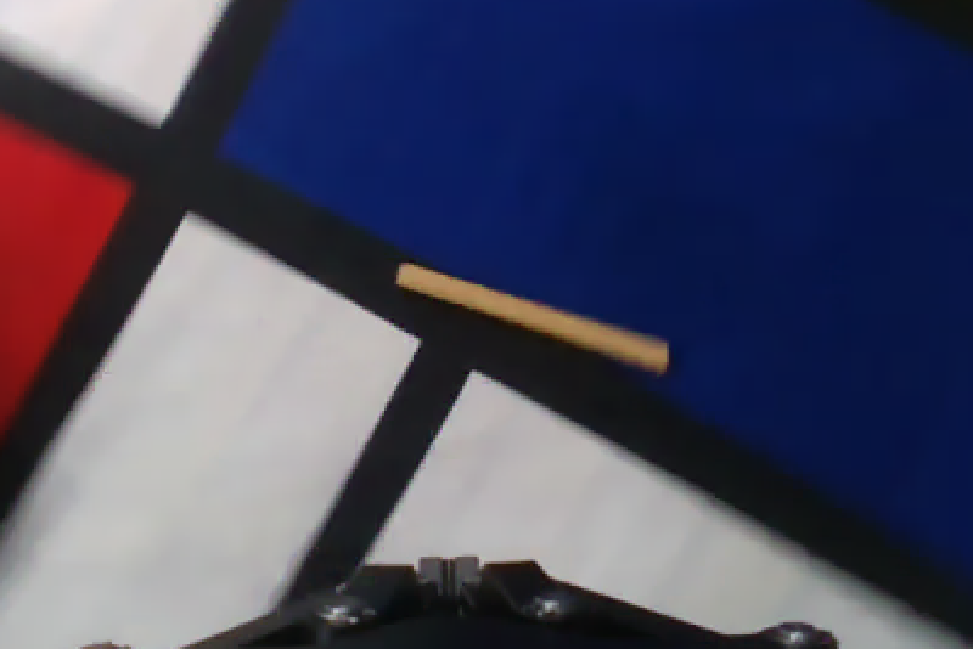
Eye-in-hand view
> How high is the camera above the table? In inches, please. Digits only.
15.7
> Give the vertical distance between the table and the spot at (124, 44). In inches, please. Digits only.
0.0
